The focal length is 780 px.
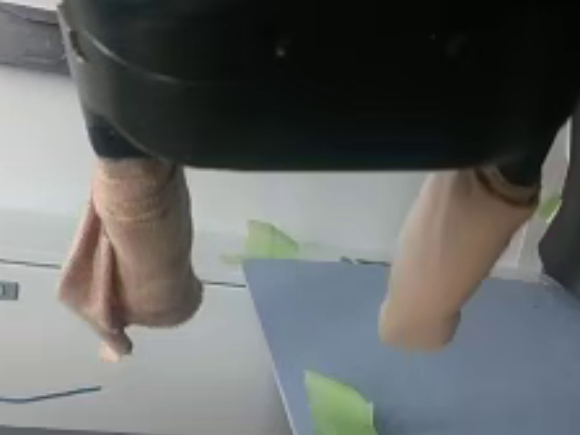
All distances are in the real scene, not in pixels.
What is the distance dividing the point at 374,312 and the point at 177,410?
0.34 m

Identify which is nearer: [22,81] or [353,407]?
[353,407]

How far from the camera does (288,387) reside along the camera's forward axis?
36.10 inches

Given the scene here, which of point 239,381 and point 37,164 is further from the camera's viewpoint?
point 37,164

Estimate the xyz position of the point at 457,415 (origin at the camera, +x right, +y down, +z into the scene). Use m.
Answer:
(0.198, 0.235, 0.938)

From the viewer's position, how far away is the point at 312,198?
1.46 meters

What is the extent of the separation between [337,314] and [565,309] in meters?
0.42

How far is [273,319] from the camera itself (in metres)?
1.07

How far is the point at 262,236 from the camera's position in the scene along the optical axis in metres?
1.27

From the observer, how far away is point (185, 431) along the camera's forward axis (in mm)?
1215

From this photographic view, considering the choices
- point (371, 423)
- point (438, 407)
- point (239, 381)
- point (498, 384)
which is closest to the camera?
point (371, 423)

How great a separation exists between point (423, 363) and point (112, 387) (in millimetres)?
472

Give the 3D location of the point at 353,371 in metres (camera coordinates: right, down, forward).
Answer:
(0.079, 0.193, 0.985)

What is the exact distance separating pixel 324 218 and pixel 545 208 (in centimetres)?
43.6

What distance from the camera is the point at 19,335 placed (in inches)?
44.69

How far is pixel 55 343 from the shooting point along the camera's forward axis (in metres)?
1.15

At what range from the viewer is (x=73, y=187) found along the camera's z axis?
1.37m

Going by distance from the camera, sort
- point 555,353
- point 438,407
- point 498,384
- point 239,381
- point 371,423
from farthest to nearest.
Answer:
1. point 239,381
2. point 555,353
3. point 498,384
4. point 438,407
5. point 371,423

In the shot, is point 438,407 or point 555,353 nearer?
point 438,407

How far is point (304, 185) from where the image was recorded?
144.9cm

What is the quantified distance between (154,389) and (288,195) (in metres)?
0.45

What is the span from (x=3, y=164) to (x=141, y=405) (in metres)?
0.48

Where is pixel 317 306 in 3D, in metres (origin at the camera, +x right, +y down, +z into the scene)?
(0.039, 0.129, 1.129)
